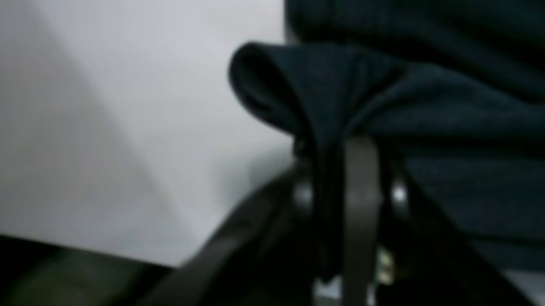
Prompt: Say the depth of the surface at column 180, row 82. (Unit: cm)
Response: 18.4 centimetres

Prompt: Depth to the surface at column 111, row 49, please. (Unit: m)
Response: 0.188 metres

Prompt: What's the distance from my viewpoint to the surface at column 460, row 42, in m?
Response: 0.134 metres

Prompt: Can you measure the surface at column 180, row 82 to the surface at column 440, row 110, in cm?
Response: 10.8 centimetres

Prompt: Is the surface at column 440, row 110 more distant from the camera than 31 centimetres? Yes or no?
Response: no

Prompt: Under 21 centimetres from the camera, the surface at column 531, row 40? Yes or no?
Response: yes

